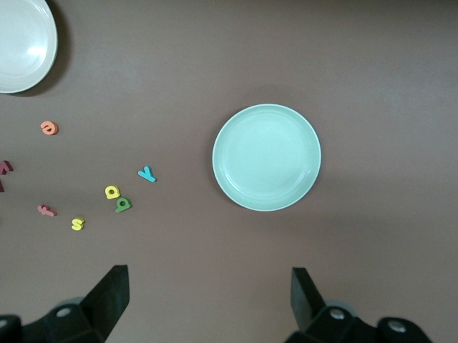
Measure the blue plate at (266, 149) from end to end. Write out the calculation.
Real span ≈ 19.8 cm
Opposite edges: (212, 157), (320, 157)
Span in pixels = 320 − 212 = 108 px
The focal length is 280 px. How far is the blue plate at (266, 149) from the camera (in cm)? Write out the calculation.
Distance from the camera = focal length × real span ÷ span in pixels = 280 × 19.8 ÷ 108 = 51.3 cm
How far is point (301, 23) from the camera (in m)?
0.48
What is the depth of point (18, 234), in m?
0.57
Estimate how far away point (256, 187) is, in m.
0.54
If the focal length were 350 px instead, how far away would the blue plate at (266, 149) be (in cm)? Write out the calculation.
Distance from the camera = focal length × real span ÷ span in pixels = 350 × 19.8 ÷ 108 = 64.2 cm
